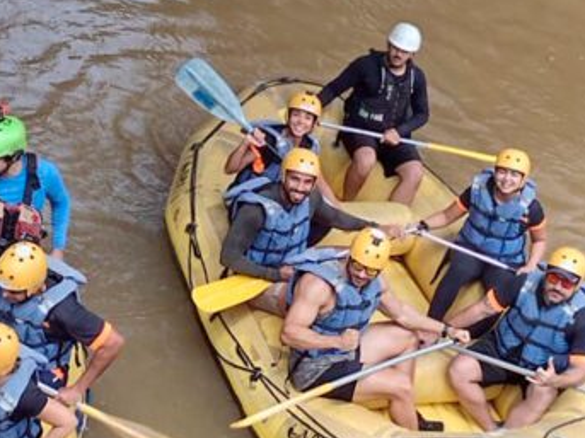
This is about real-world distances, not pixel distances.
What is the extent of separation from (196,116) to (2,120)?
2.54 meters

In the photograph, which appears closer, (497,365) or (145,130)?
(497,365)

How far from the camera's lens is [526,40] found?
8.48 m

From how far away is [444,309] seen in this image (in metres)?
5.31

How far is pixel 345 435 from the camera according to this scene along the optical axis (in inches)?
177

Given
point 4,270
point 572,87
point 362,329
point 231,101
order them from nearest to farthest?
point 4,270 < point 362,329 < point 231,101 < point 572,87

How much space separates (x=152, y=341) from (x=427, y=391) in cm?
137

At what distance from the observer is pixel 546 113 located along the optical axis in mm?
7711

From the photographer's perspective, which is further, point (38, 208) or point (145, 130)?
point (145, 130)

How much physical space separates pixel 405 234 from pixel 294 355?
104 cm

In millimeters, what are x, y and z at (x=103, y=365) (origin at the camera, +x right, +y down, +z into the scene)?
(-746, 577, 4247)

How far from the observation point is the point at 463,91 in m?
7.79

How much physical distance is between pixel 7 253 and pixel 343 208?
205 centimetres

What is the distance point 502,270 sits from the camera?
524 centimetres

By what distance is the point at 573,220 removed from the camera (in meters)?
6.73

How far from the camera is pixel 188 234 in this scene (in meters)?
5.41

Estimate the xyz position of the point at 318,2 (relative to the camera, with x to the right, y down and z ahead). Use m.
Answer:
(0.20, -1.69, 8.46)

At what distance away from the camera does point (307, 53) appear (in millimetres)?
7879

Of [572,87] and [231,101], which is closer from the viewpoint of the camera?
[231,101]

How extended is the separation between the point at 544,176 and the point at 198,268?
2831mm

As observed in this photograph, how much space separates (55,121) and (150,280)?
1581 mm

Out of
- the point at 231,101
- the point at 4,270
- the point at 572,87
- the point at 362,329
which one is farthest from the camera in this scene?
the point at 572,87

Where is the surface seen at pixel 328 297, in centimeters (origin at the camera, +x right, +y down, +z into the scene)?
(15, 33, 457)
